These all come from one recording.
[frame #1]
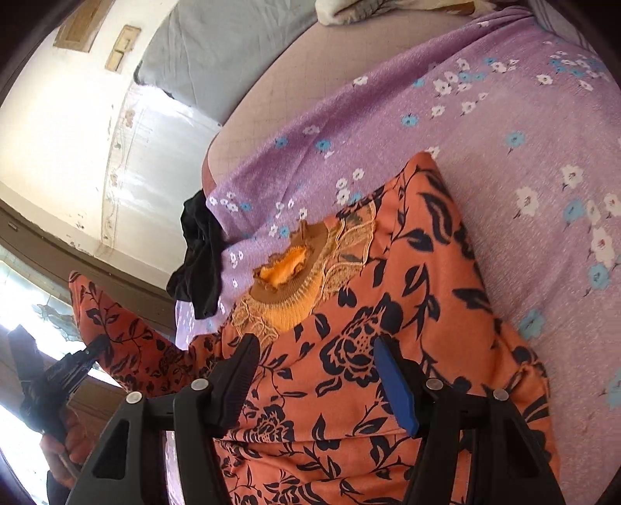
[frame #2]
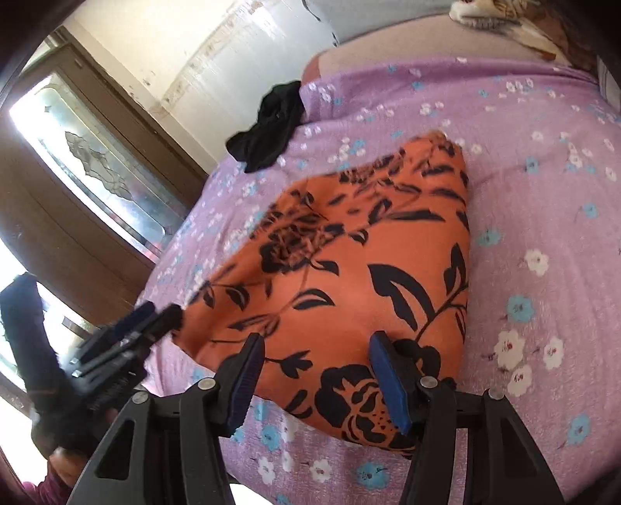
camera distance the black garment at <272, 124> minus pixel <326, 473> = 43 cm
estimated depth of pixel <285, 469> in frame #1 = 17 cm
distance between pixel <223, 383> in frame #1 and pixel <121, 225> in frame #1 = 111 cm
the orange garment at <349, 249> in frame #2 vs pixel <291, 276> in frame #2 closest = the orange garment at <349, 249> in frame #2
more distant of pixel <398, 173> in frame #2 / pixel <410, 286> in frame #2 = pixel <398, 173> in frame #2
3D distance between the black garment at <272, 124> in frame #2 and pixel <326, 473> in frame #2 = 70 cm
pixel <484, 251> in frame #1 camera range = 14 cm
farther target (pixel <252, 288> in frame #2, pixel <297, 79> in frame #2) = pixel <297, 79> in frame #2
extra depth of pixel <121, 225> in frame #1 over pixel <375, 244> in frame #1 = 58 cm
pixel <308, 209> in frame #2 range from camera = 23 cm
